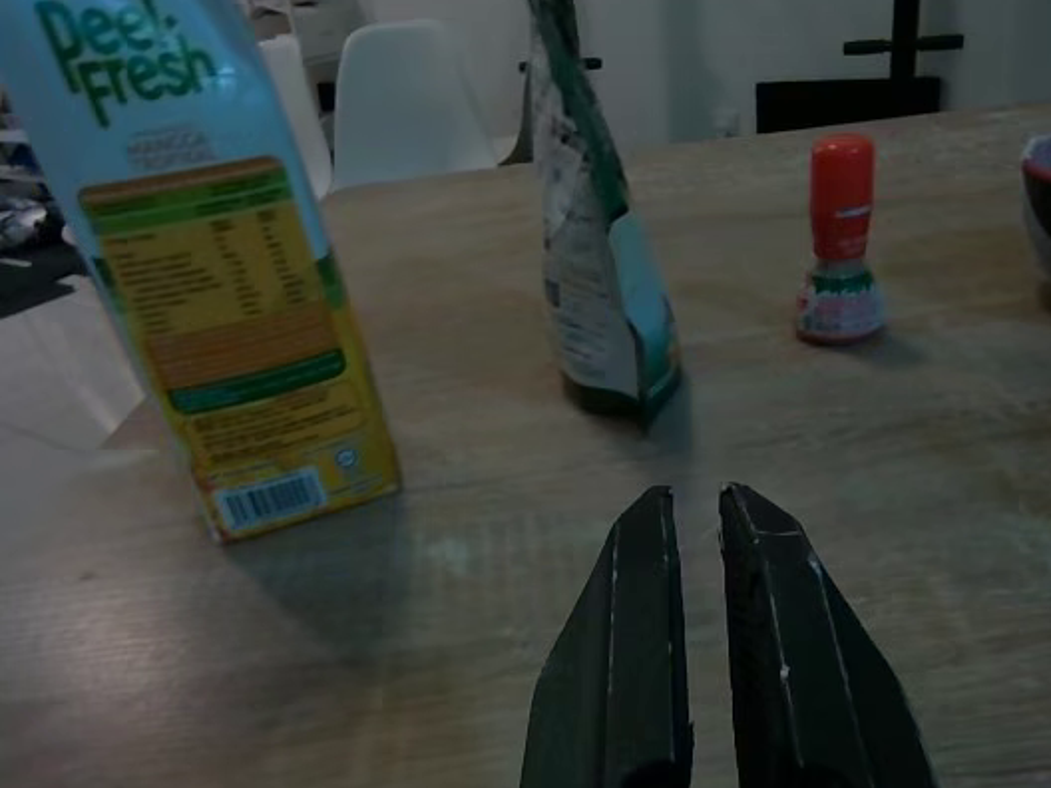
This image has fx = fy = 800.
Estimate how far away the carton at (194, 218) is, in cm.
22.6
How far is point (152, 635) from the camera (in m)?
0.25
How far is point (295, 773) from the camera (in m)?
0.20
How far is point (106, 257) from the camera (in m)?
0.23
